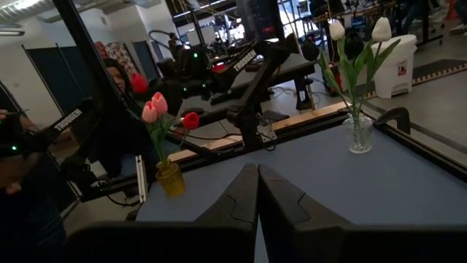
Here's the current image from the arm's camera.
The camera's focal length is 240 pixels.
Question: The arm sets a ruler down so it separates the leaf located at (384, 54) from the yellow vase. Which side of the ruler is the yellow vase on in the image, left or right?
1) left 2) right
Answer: 1) left

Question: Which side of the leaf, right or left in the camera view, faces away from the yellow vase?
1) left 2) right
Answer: 2) right

